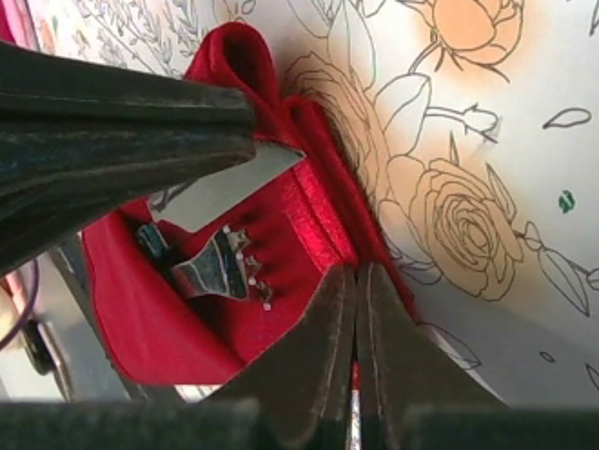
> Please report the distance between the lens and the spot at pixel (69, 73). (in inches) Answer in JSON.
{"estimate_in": 4.7}
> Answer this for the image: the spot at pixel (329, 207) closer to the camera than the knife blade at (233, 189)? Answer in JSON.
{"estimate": true}
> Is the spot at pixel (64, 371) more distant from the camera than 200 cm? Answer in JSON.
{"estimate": false}
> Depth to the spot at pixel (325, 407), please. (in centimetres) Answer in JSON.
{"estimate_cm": 7.8}
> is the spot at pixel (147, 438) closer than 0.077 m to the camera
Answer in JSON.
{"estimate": true}
